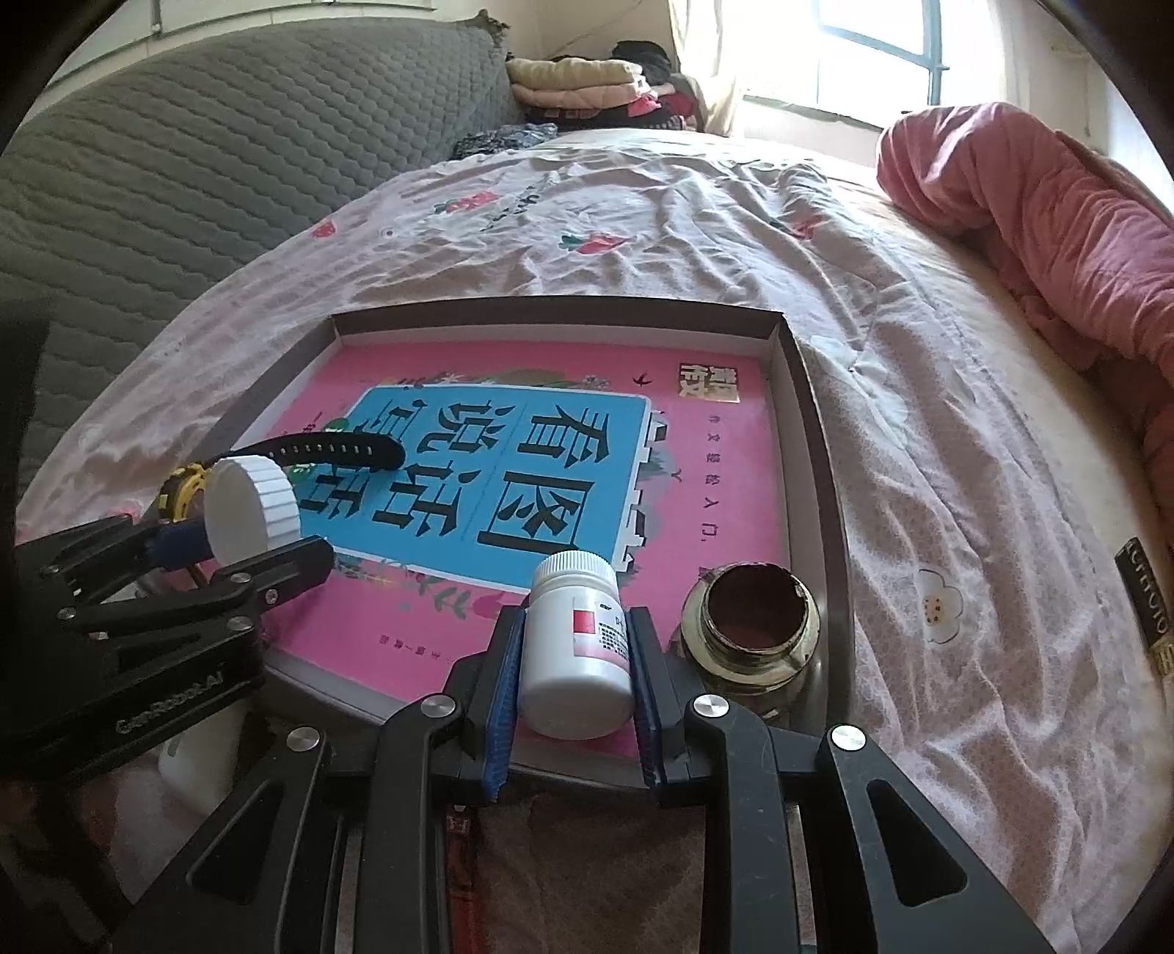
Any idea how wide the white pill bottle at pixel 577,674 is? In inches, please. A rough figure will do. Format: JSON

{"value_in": 1}

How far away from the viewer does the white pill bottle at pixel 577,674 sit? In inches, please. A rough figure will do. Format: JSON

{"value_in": 4}

